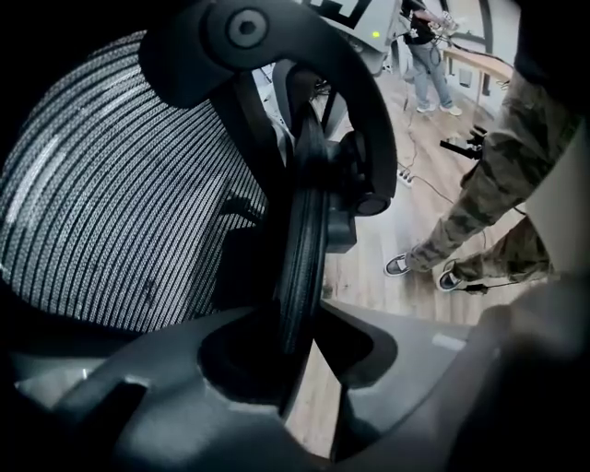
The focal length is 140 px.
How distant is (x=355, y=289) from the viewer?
2.597 feet

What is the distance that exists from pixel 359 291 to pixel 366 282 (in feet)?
0.228

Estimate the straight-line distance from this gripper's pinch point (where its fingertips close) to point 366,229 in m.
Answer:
0.931

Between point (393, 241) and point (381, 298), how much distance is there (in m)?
0.361

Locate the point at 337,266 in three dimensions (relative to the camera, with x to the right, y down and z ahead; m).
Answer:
(0.282, 0.214, 0.894)

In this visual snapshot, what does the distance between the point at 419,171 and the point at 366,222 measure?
2.141 feet

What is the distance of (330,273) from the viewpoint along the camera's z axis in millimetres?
897

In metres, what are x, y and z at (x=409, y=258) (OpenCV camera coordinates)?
(0.627, 0.131, 0.635)

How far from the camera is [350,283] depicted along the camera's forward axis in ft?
2.686

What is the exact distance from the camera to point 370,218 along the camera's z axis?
0.913 metres

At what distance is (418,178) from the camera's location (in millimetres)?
824

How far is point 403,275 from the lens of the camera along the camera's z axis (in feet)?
2.277

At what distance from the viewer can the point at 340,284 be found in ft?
2.765

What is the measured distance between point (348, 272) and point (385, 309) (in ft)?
1.040

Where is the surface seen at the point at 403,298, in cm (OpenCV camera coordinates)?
(62.1, 36.7, 64.5)

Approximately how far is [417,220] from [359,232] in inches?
16.20

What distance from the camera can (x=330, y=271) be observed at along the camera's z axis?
2.963 feet

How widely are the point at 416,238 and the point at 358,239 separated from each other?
1.263ft

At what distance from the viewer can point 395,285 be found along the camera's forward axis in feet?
2.281
